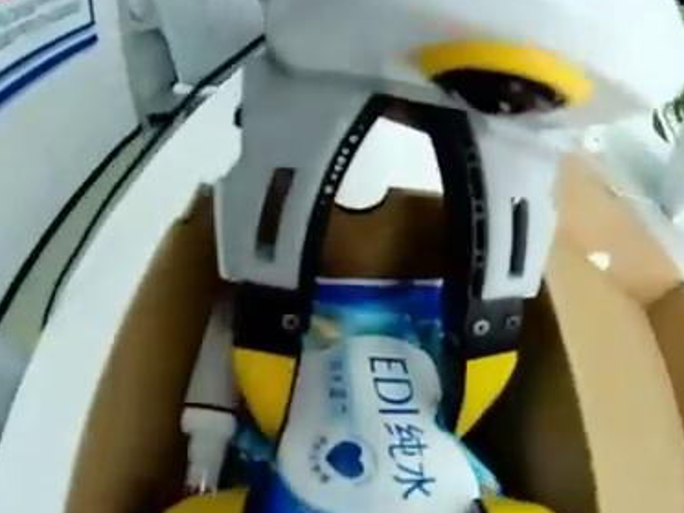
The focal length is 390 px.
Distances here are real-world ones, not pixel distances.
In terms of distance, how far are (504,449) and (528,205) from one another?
0.098 m

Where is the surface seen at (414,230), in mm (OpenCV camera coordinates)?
(35, -13, 184)

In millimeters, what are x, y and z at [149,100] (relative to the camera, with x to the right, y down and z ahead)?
(-1199, -1018, 2083)

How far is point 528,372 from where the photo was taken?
131 mm

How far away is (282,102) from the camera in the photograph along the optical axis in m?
0.096

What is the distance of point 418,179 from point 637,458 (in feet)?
0.951

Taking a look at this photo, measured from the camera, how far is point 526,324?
13.9 centimetres

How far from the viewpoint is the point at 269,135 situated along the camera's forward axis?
0.100 metres

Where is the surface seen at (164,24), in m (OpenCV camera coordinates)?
(-0.495, -0.665, 0.860)

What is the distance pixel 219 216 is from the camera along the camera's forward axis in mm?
112

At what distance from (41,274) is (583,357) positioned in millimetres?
1803

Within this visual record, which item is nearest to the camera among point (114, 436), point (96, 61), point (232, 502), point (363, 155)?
point (232, 502)

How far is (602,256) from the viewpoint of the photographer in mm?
190

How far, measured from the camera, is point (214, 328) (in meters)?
0.186

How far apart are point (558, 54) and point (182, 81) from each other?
3.707 ft

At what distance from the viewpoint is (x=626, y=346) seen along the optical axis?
0.500 feet

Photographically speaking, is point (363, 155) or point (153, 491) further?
point (363, 155)

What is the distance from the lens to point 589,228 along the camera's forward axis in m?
0.179

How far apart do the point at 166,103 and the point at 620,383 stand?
98.89 inches

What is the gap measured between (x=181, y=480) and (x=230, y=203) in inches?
5.38

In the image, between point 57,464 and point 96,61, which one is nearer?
point 57,464

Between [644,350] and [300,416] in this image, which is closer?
[300,416]

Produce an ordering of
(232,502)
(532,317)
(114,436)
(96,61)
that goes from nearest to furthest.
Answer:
(232,502), (114,436), (532,317), (96,61)
